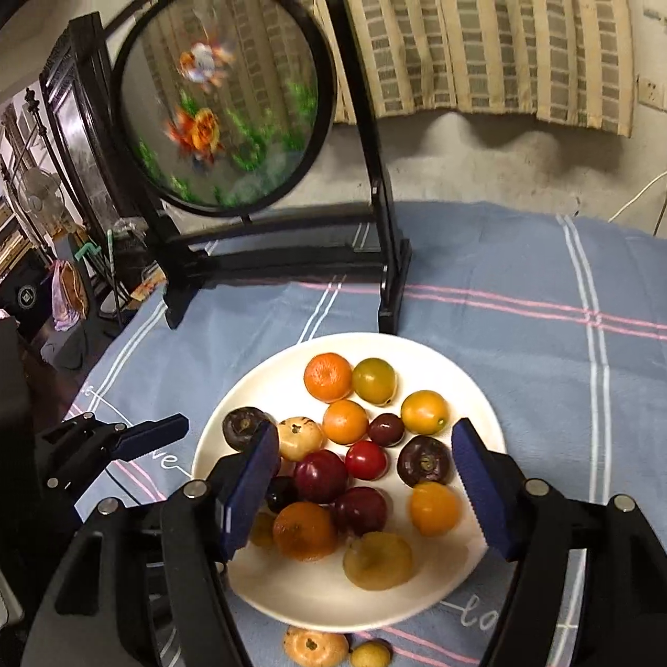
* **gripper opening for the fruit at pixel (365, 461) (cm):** 3
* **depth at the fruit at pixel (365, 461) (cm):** 22
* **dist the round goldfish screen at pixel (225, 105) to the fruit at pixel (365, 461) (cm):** 35
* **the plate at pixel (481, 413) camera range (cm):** 23
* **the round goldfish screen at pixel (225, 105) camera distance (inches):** 9
